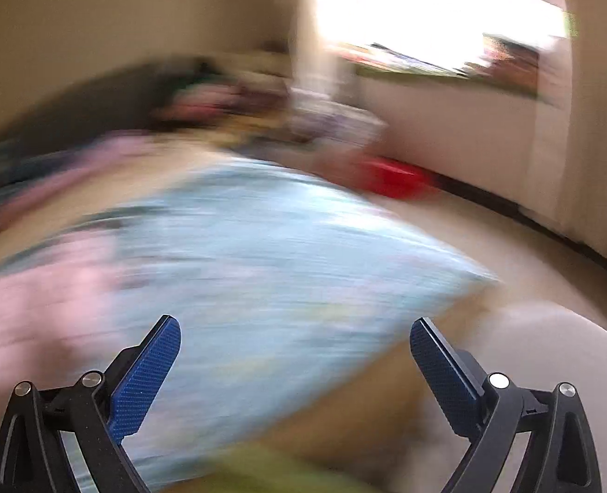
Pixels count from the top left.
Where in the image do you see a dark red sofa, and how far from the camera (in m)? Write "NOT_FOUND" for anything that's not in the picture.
NOT_FOUND
